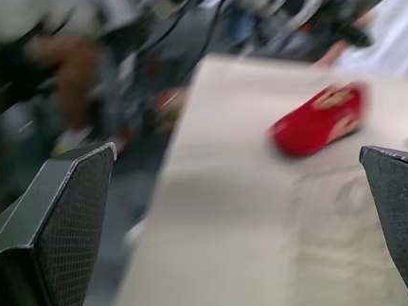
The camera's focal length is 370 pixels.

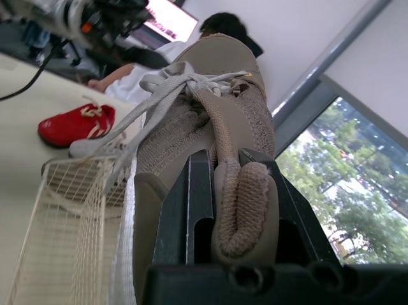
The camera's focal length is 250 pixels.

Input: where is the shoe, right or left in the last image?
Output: left
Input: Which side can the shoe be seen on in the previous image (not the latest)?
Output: right
